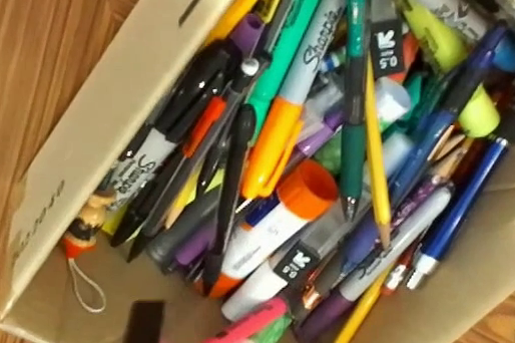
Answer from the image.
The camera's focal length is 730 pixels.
**Question:** Before the grasp: does the orange cap at (x=306, y=190) fit within a 1cm grip aperture?
**Answer:** no

**Question:** Measure how far the pink marker at (x=256, y=320) and the orange cap at (x=306, y=190) are from each other. Reply in plain English.
**Answer:** They're about 7.9cm apart.

